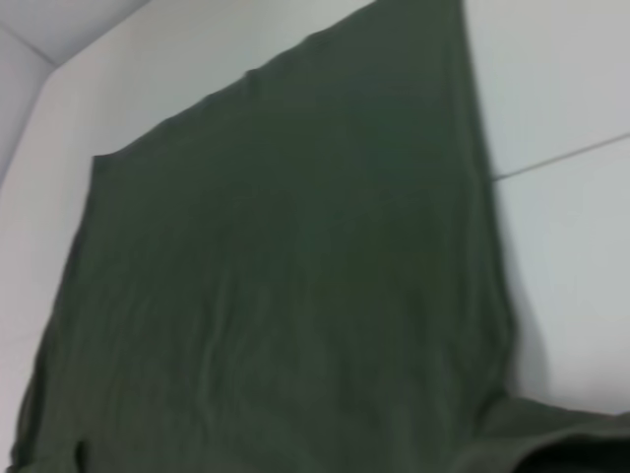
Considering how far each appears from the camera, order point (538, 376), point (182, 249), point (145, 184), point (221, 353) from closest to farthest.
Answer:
point (538, 376)
point (221, 353)
point (182, 249)
point (145, 184)

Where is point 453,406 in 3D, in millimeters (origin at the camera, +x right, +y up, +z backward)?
(74, -93, -333)

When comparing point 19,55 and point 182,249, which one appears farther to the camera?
point 19,55

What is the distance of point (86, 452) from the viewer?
52.0 cm

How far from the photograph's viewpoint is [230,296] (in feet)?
1.66

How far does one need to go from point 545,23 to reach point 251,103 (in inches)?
12.30

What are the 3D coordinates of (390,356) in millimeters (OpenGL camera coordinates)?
(44, -74, -377)

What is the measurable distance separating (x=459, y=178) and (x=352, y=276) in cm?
10.2

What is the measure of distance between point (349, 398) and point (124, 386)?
0.25 meters

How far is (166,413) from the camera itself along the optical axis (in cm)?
48.2

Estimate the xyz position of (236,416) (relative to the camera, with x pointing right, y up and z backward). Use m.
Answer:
(-0.061, -0.128, -0.434)

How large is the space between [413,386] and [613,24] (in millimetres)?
274

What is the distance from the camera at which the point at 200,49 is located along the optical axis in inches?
31.14

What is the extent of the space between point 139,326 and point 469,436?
0.35 meters

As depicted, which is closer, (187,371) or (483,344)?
(483,344)

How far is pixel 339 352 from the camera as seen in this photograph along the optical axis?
1.326 ft

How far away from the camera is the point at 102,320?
23.99 inches

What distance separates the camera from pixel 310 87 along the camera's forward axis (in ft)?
1.92

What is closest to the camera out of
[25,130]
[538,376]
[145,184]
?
[538,376]

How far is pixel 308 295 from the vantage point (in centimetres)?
44.9

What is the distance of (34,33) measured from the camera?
1102 millimetres

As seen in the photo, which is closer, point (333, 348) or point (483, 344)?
point (483, 344)

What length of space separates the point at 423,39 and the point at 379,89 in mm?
55
